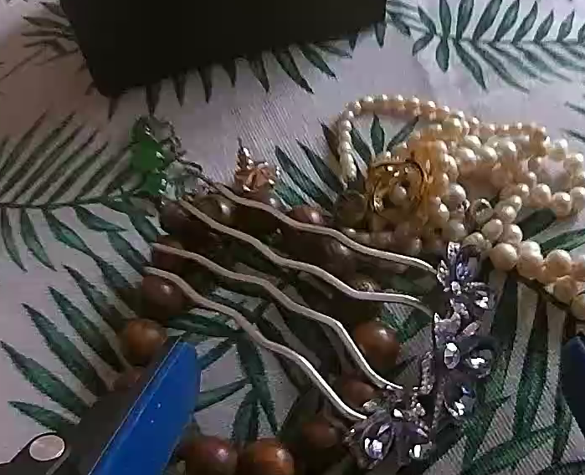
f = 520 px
Operator: What is the true 3D distance from the spot at x=353, y=280 to the spot at x=87, y=457? Roughly is fine. Reply in plain English.
Robot: I get 9 cm.
Operator: how far away is the spot at x=31, y=234 from the camera in this shot
Roughly is fine. Reply in plain English.
Robot: Looks like 17 cm.
Operator: Quick check: how far is the spot at x=144, y=18 from the spot at x=6, y=236? Roughly is fine. Reply in plain English.
Robot: Close to 9 cm.
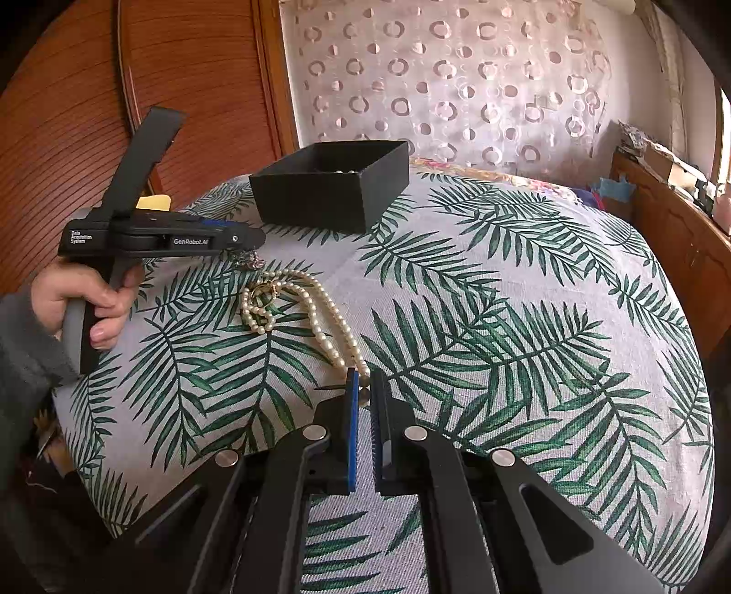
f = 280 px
Operator: What is the true 3D distance from the spot at x=397, y=476 to the spot at x=572, y=193? Roughly is fine. Reply in plain English.
Robot: I get 144 cm.
Operator: how far away is the spot at x=374, y=517 from the camera in this shot
Roughly is fine. Reply in plain English.
Robot: Looks like 9 cm.
Operator: Quick check: how far is the spot at x=189, y=187 from the spot at x=374, y=517? Roughly is fine. Reply in plain English.
Robot: Close to 112 cm.
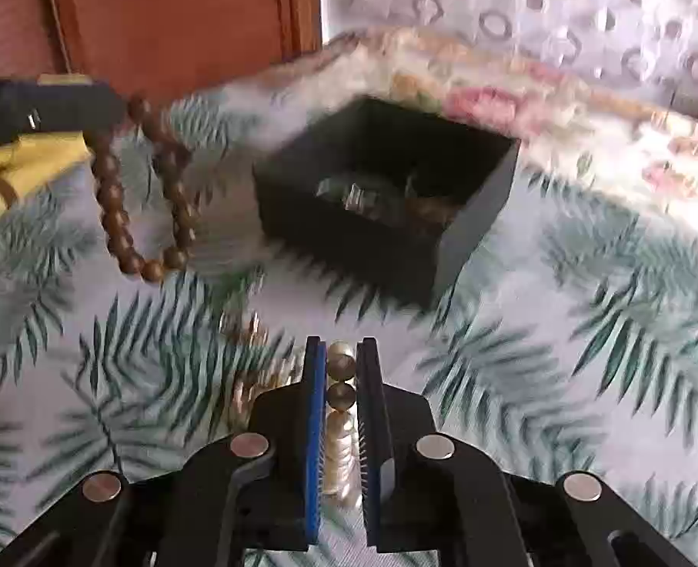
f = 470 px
Operator: What is the true 3D distance from the spot at x=628, y=335 to the spot at x=405, y=516? Roughly is fine. Reply in plain English.
Robot: I get 23 cm.
Operator: how far away is the spot at x=533, y=28 from the camera in this shot
Roughly is fine. Reply in plain English.
Robot: Looks like 171 cm.
Operator: Quick check: how far is the spot at x=592, y=375 from the spot at x=81, y=91? Roughly is fine. Reply in plain English.
Robot: Close to 28 cm.
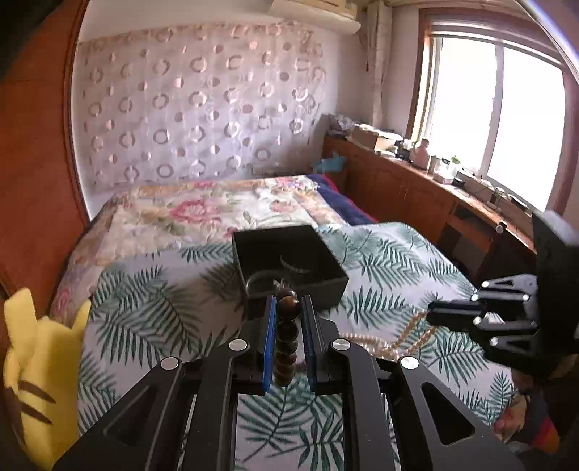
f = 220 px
Operator: What is the true 3D distance from the spot at x=377, y=337 to the spot at x=330, y=386? Roughly is fine. Reply in plain English.
Robot: I get 23 cm.
Operator: how far away is the spot at x=397, y=335 from the camera in this shot
Roughly is fine. Reply in plain English.
Robot: Looks like 26 cm.
Operator: Quick check: how far is the spot at x=221, y=155 from the spot at x=397, y=335? Roughly is fine. Reply in plain English.
Robot: Close to 202 cm.
